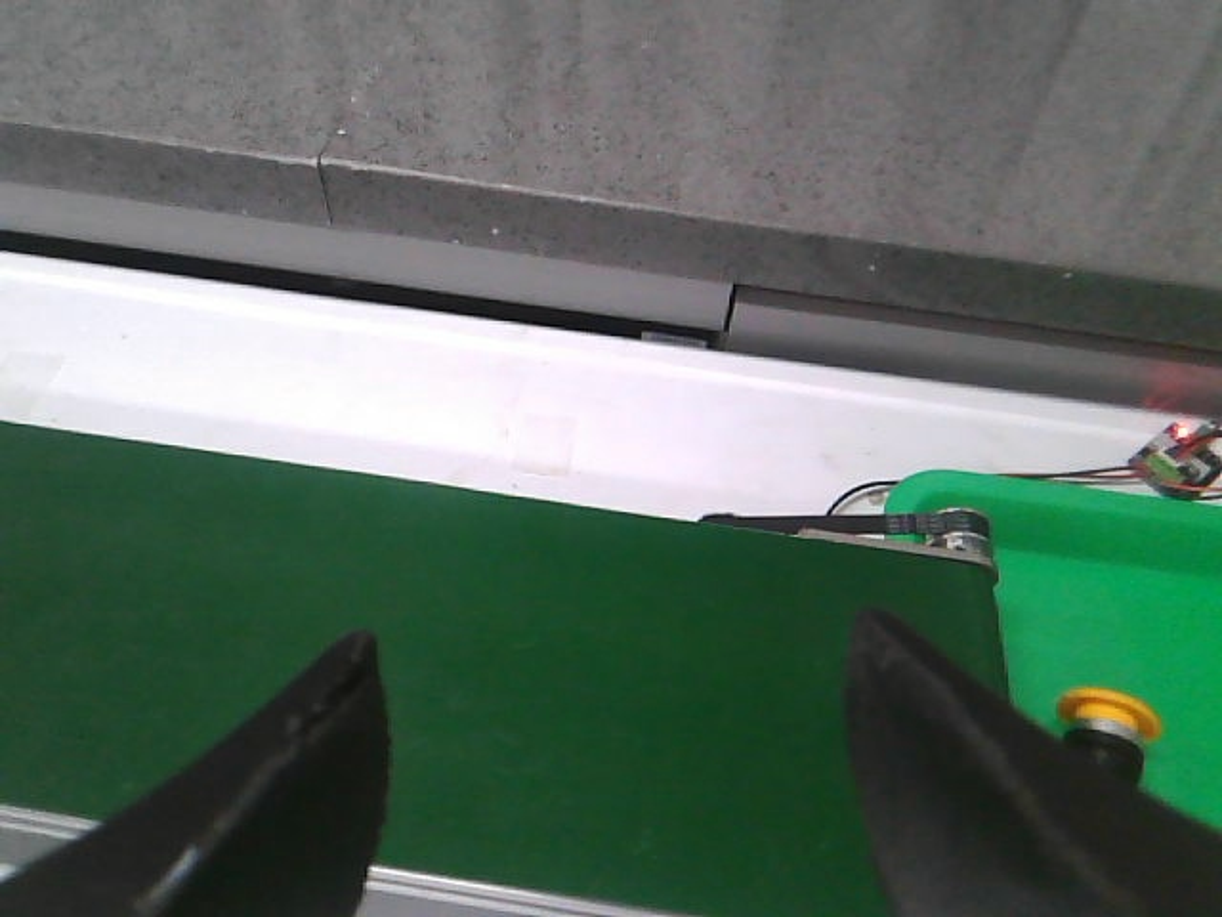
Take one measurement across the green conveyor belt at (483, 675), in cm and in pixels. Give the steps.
True size ≈ 13.8 cm
Opposite edges: (455, 873), (508, 500)
Apparent size = sqrt((508 - 455)^2 + (873 - 500)^2) = 377 px
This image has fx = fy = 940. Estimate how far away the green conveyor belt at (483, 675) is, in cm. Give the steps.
Distance from the camera = focal length * true size / apparent size = 940 * 13.8 / 377 = 34.4 cm
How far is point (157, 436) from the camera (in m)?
0.47
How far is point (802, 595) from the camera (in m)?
0.36
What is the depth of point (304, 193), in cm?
48.7
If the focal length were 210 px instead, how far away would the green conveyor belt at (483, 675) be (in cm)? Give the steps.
Distance from the camera = focal length * true size / apparent size = 210 * 13.8 / 377 = 7.7 cm
